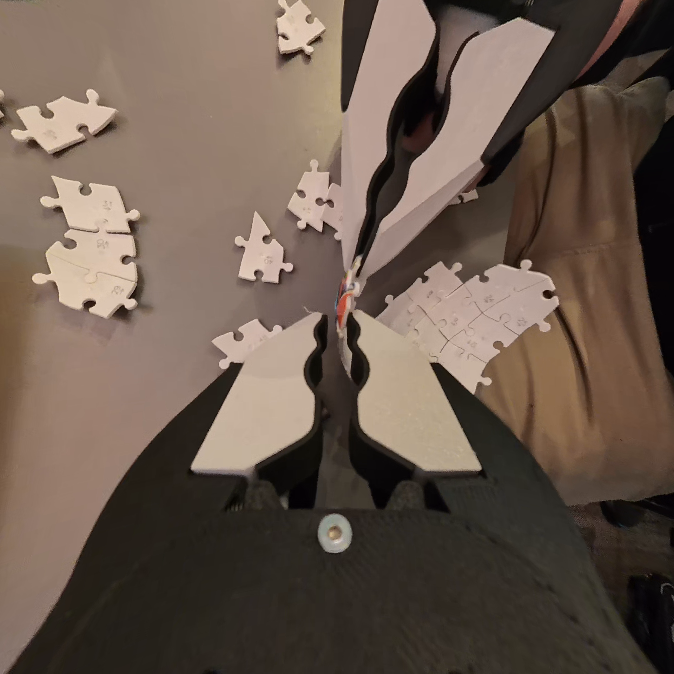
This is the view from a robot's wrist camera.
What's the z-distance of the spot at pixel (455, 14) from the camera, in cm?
About 11.1 cm.
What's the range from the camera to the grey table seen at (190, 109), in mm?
Somewhere near 167 mm.
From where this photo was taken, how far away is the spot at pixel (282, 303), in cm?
Roughly 17.4 cm.
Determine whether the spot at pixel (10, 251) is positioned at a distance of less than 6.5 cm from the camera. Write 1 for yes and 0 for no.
0
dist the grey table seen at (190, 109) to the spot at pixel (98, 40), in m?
Around 0.055 m.
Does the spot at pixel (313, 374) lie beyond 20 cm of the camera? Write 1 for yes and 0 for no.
0
